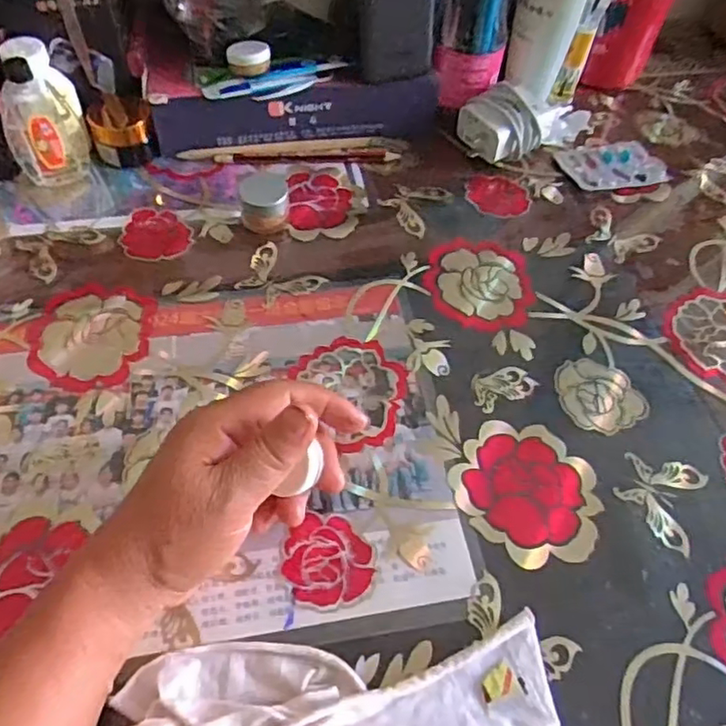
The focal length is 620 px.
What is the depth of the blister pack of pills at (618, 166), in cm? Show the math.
Edge pixels: (562, 171), (662, 161)
Real span ~ 8.1 cm
Apparent span = sqrt((662 - 562)**2 + (171 - 161)**2) = 100 px
Depth = focal length * real span / apparent span = 620 * 8.1 / 100 = 50.2 cm
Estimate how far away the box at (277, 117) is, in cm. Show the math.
Edge pixels: (155, 127), (437, 102)
Real span ~ 21.9 cm
Apparent span = sqrt((437 - 155)**2 + (127 - 102)**2) = 283 px
Depth = focal length * real span / apparent span = 620 * 21.9 / 283 = 48.0 cm
